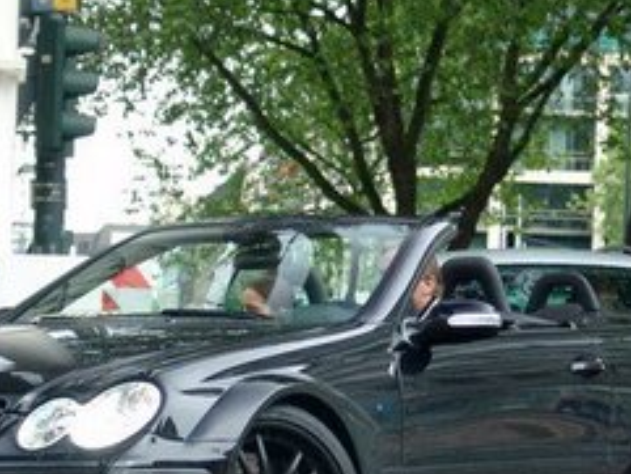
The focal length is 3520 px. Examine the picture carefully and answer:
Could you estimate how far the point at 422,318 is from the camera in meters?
11.9

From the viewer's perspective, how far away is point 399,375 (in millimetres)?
11748

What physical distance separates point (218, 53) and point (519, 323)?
40968 millimetres

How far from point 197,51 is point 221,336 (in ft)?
135

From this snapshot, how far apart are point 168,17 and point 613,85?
9578 mm

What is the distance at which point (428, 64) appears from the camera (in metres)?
52.7

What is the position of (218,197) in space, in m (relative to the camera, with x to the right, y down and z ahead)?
(-1.73, -0.70, 62.99)

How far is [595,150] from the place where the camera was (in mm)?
61267

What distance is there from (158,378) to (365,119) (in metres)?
46.1

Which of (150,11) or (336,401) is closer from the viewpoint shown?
(336,401)

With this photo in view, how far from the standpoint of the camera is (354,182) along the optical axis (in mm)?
60031

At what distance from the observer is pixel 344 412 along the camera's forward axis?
11.4 meters

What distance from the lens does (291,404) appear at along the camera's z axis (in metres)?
11.2

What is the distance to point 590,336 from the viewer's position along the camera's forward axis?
12.8 metres

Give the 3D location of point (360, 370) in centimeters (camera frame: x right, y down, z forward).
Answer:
(15, 44, 1156)

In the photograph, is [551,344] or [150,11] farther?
[150,11]

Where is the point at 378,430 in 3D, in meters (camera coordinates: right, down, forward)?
(0.21, 0.64, 11.55)

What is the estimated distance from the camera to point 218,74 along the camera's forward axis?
5548cm

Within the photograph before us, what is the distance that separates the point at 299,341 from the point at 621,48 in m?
40.4

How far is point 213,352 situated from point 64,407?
62cm
